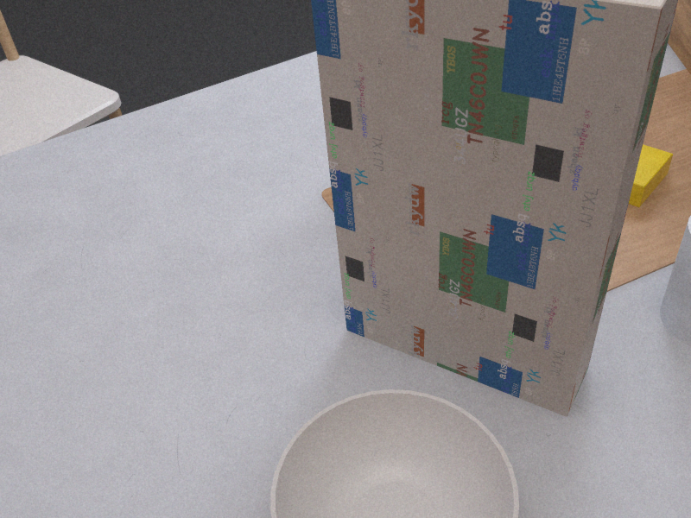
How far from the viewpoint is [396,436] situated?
0.495 meters

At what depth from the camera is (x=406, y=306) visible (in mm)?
538

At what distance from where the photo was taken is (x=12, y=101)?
5.037 feet

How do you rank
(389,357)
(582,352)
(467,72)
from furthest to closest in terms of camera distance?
(389,357) → (582,352) → (467,72)

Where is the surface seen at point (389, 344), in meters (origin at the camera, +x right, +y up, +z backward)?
(0.037, -0.072, -0.581)

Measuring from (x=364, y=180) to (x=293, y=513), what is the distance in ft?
0.737

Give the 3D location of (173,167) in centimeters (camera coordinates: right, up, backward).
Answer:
(-20.1, 10.6, -81.4)

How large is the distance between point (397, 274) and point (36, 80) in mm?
1383

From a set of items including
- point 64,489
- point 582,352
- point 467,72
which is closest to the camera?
point 467,72

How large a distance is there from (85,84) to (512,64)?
1.410 metres

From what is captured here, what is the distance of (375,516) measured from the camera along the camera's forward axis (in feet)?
1.536

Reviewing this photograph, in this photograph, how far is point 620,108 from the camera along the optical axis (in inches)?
13.86

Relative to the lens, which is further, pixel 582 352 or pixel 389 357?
pixel 389 357

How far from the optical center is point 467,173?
0.428 m

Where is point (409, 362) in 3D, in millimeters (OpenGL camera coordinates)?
(53, -85, -571)

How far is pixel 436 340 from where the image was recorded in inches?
21.45

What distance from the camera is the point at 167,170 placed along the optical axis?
81.0cm

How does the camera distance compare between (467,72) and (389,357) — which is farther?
(389,357)

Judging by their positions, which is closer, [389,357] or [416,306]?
[416,306]

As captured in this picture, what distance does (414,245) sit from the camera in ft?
1.615

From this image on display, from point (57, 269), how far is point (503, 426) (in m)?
0.454

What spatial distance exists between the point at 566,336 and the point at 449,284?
0.284ft

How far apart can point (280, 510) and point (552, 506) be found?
0.602 ft
